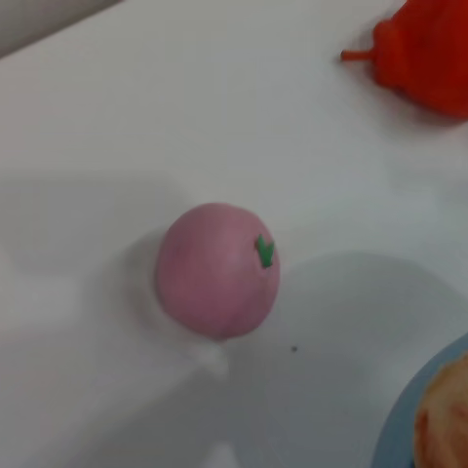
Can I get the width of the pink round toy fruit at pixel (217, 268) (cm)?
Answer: 5.9 centimetres.
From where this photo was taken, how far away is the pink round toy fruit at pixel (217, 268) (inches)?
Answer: 10.0 inches.
